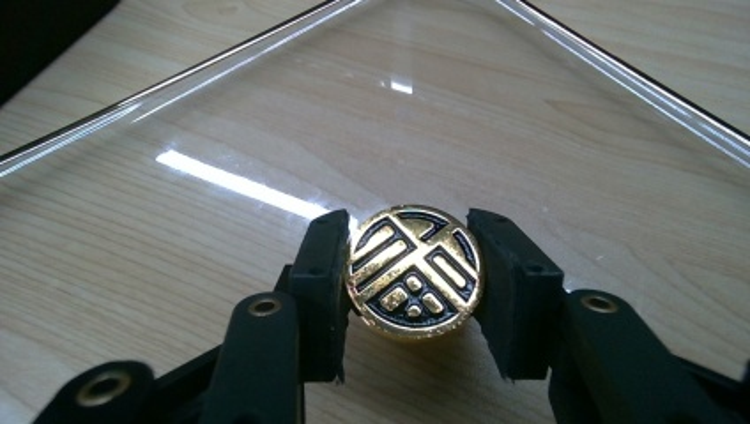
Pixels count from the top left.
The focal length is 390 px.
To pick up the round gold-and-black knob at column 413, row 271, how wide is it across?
0.029 m
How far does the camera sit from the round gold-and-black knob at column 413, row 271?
0.084 m
